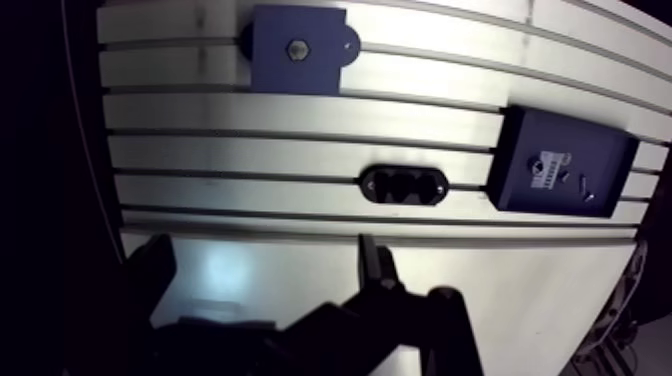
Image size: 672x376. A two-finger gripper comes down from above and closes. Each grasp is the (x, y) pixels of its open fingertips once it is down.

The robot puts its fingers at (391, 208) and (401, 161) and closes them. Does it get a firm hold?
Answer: Yes

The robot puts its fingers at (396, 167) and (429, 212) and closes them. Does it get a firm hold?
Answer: Yes

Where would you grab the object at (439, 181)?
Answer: [[397, 207], [414, 161]]

